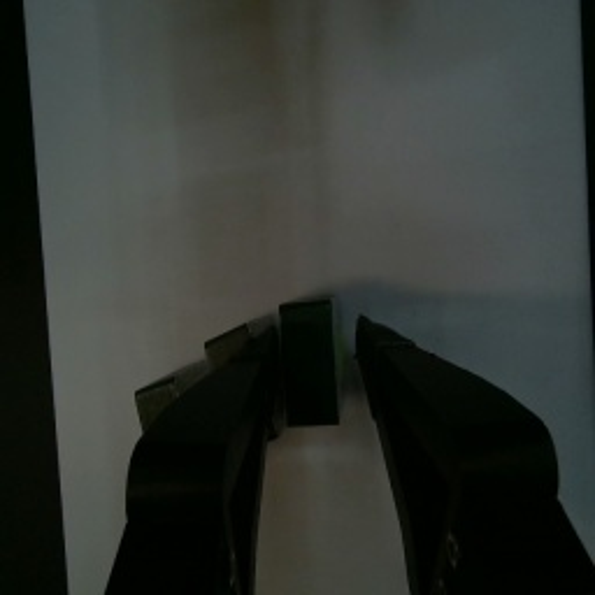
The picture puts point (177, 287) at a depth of 181 millimetres.
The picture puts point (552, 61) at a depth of 148 millimetres.
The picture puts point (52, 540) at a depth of 201 millimetres.
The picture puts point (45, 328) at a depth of 196 millimetres.
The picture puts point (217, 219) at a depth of 176 millimetres.
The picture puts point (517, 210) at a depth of 153 millimetres.
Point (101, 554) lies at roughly 196 millimetres from the camera.
